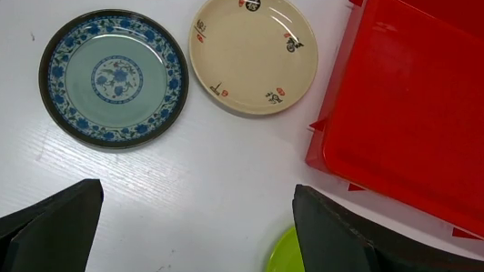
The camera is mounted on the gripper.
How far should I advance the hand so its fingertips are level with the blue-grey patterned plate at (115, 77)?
about 21.7 cm
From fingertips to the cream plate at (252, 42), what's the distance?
about 30.5 cm
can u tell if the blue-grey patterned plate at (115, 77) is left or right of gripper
left
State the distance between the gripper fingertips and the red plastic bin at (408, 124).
about 38.4 cm
